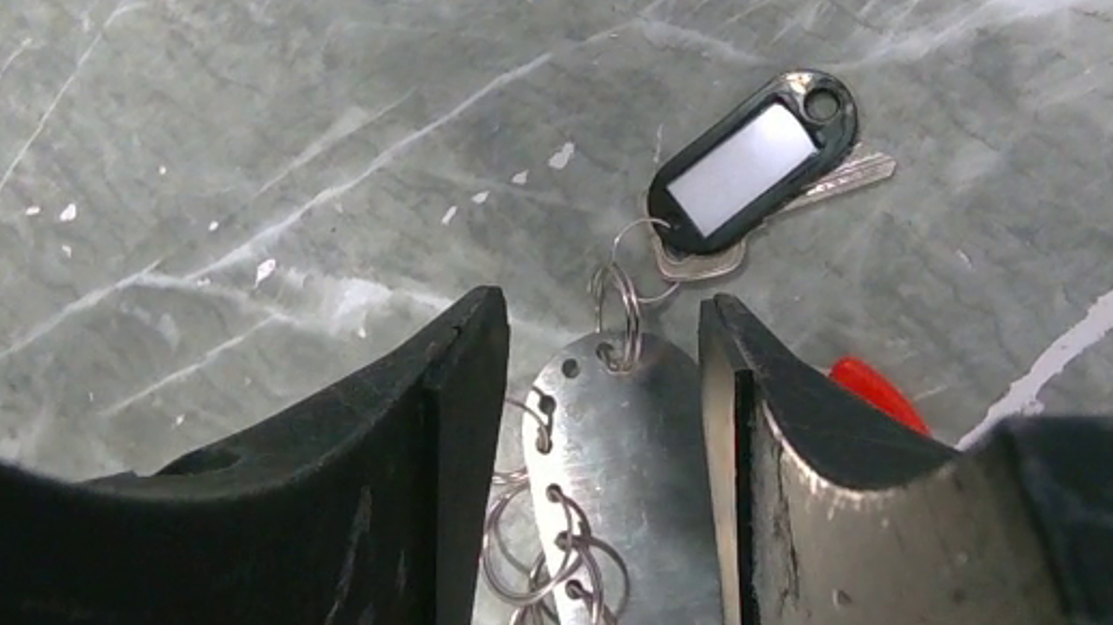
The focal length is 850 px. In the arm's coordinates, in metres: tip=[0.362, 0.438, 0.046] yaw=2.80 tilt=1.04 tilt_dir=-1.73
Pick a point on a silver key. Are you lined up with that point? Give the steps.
Silver key: pixel (864, 168)
Spot straight below the gripper: (666, 302)
Error right in the image ≈ 0.041 m
Error up in the image ≈ 0.027 m
Image right, in the arm's axes = (cos(yaw), sin(yaw)) = (cos(2.80), sin(2.80)) = (-0.942, 0.335)
Image up, in the arm's axes = (-sin(yaw), cos(yaw)) = (-0.335, -0.942)
Move = error right × image right + error up × image up = 0.041 × (-0.942, 0.335) + 0.027 × (-0.335, -0.942) = (-0.048, -0.012) m
New position = tip + move = (0.362, 0.438) + (-0.048, -0.012) = (0.314, 0.426) m
Distance to move = √((-0.048)² + (-0.012)²) = 0.049 m
Lined up (within 0.02 m)? 0.049 ≥ 0.02, so no
